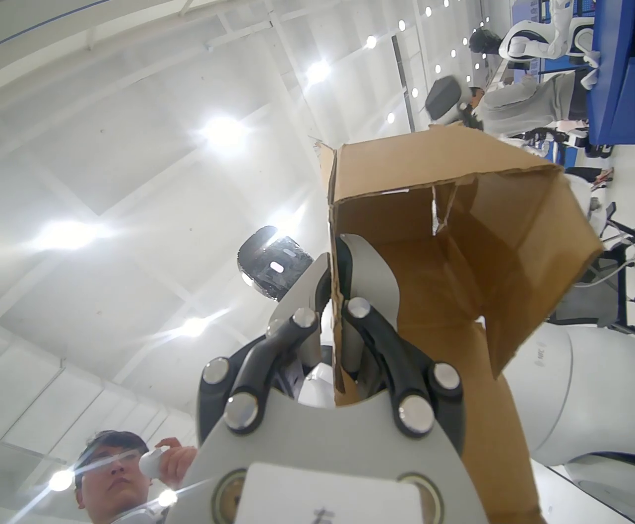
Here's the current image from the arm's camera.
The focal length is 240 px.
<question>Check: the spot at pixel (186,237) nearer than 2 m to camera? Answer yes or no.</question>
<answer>no</answer>
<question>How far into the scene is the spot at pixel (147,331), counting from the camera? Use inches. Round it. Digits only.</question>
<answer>151</answer>
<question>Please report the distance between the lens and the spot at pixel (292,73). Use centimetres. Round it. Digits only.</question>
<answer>399</answer>
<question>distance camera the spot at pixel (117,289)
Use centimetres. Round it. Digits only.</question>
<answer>349</answer>
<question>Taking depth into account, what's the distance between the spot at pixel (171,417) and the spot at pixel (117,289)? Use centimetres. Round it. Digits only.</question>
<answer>269</answer>
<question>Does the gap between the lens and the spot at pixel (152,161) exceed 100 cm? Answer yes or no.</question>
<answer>yes</answer>
